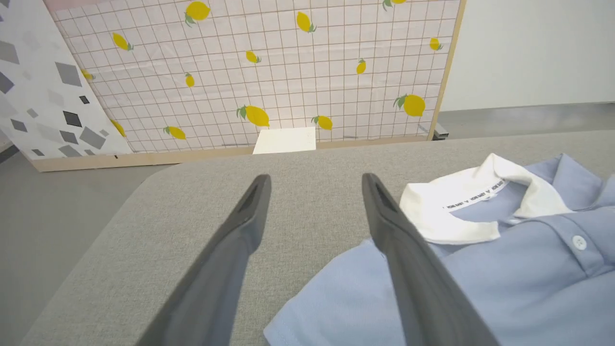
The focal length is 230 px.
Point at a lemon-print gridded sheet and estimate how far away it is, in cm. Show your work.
Location: (304, 83)
Opposite edges: (92, 76), (442, 76)
Apparent size = 442 - 92 = 350 px
Actual size: about 122.0 cm
Distance from the camera = focal length * actual size / apparent size = 230 * 122.0 / 350 = 80.2 cm
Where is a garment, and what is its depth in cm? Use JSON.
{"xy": [535, 277], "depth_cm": 18.2}
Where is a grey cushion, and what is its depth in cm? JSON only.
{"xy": [105, 303], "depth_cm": 23.2}
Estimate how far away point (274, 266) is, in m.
0.24
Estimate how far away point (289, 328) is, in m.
0.19
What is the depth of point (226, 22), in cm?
69.7
